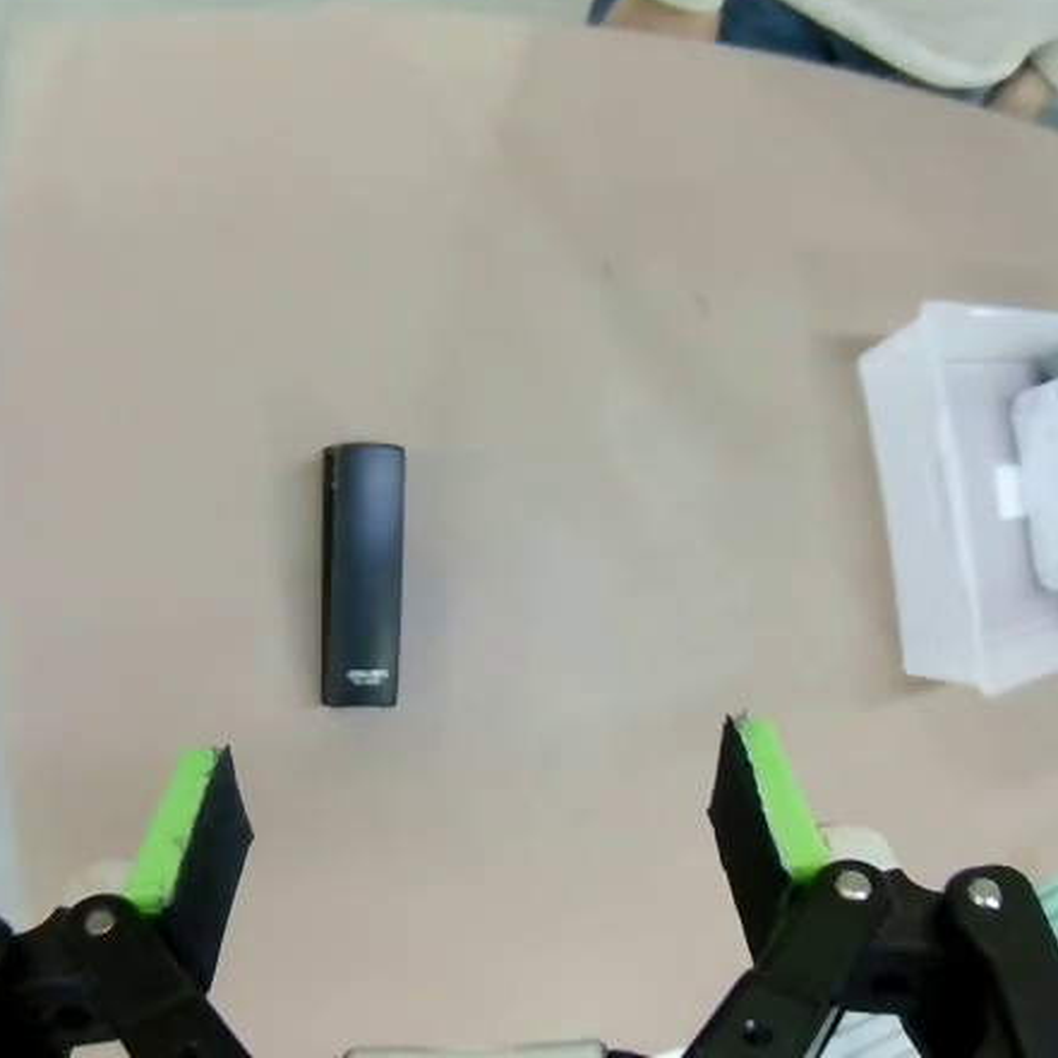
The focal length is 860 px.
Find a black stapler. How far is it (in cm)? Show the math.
Pixel: (363, 608)
Edges: (363, 442), (363, 706)
Span in the image = 706 - 442 = 264 px
Real span ~ 11.0 cm
Distance from the camera = focal length * real span / span in the image = 860 * 11.0 / 264 = 35.8 cm
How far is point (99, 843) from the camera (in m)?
0.358
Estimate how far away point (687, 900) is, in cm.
41.3
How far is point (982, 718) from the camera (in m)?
0.470
